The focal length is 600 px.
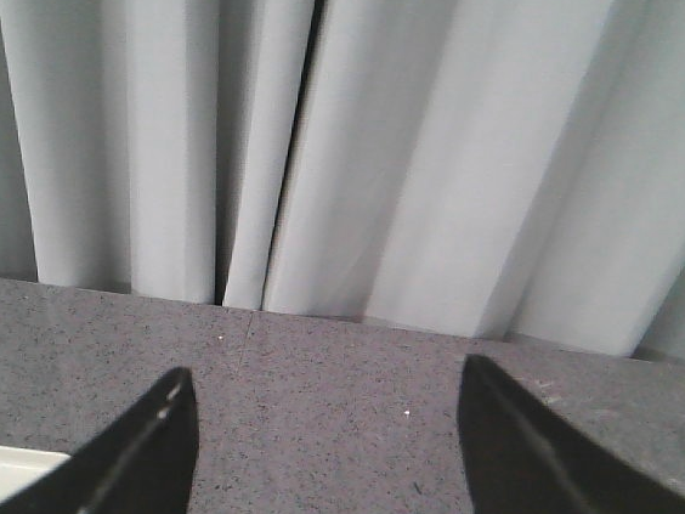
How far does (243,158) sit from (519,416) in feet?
1.61

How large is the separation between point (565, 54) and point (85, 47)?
0.41m

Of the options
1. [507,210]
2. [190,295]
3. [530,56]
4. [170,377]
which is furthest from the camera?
[190,295]

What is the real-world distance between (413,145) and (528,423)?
1.671 feet

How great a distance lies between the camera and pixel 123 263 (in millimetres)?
665

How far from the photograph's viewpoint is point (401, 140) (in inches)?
22.41

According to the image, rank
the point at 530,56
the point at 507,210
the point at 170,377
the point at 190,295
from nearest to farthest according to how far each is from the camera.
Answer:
the point at 170,377 < the point at 530,56 < the point at 507,210 < the point at 190,295

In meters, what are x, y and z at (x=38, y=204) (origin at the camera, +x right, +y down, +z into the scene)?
(-0.298, -0.051, 0.579)

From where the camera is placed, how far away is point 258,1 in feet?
1.59

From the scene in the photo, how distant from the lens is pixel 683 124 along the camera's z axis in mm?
536

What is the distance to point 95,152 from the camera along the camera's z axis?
58.0 cm

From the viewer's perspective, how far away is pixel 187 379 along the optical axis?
10.7cm

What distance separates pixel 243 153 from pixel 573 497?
0.51m

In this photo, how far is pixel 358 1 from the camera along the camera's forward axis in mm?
468

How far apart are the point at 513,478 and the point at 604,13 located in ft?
1.53

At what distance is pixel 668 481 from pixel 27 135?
64.6 cm

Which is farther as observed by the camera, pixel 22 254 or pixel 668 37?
pixel 22 254

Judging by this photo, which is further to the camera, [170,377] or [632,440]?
[632,440]

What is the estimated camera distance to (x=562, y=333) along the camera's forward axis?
68.5 centimetres

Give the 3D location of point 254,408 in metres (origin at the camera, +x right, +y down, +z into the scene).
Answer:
(-0.080, 0.137, 0.542)

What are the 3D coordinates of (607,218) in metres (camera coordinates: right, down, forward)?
(0.261, -0.039, 0.601)

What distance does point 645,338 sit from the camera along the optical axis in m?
0.71

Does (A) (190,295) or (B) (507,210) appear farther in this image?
(A) (190,295)
